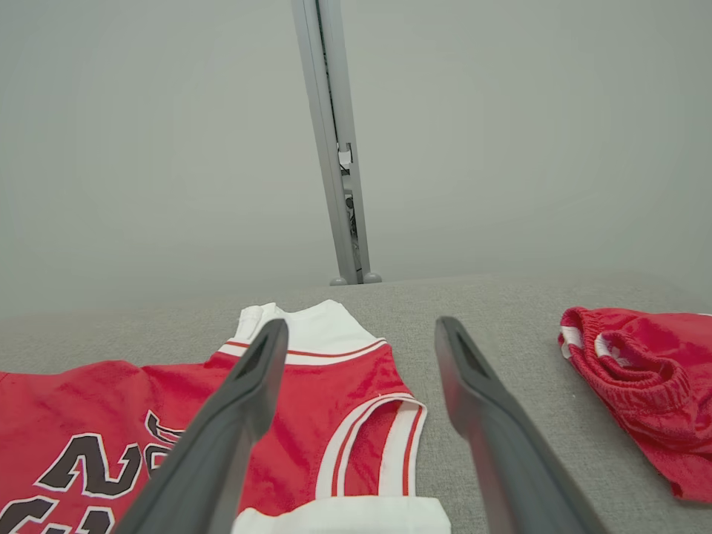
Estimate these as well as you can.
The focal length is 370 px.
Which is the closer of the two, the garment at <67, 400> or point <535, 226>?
the garment at <67, 400>
